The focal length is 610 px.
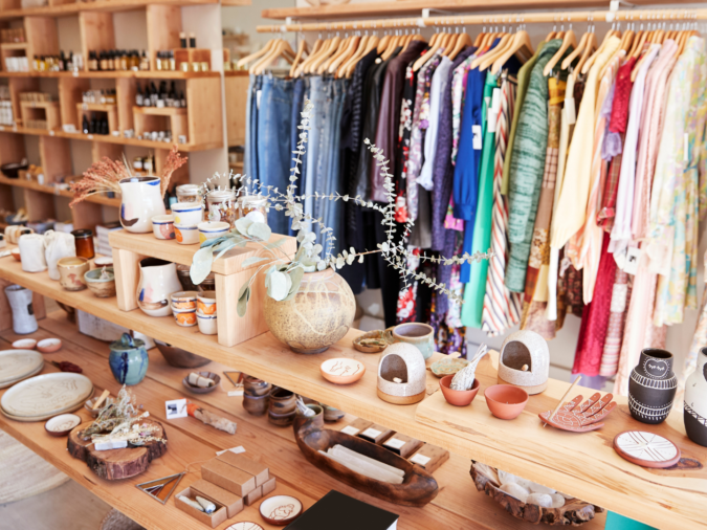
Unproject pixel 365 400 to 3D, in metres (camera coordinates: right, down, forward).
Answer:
(0.02, 0.27, 1.24)

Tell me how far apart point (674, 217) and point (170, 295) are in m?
1.91

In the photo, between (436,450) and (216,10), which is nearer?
(436,450)

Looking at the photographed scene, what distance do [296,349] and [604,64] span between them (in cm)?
176

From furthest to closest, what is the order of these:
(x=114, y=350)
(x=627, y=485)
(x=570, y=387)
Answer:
(x=114, y=350)
(x=570, y=387)
(x=627, y=485)

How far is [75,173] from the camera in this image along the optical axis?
5522 millimetres

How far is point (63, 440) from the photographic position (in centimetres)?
178

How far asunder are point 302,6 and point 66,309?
2018 millimetres

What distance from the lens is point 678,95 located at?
2.27 metres

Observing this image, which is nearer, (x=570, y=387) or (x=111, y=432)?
(x=570, y=387)

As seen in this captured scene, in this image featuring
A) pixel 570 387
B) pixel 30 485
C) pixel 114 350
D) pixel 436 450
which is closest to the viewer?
pixel 570 387

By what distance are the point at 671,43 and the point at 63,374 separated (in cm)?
254

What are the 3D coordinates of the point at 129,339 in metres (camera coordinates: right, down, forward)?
(-0.77, 0.26, 2.10)

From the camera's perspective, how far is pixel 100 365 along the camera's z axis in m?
2.27

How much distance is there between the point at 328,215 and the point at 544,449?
7.61 ft

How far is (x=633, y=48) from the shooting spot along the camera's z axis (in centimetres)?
245

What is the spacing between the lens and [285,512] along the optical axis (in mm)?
1451

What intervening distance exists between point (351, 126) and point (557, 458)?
7.34 feet

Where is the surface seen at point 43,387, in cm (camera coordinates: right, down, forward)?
(-103, 41, 205)

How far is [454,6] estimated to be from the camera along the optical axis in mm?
2776

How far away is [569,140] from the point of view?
252 cm

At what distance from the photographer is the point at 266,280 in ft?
4.17

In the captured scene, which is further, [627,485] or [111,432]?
[111,432]
